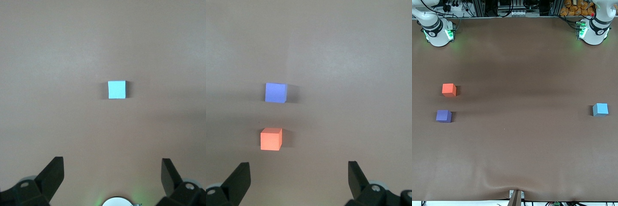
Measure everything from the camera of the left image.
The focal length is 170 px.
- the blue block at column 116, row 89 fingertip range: 17in
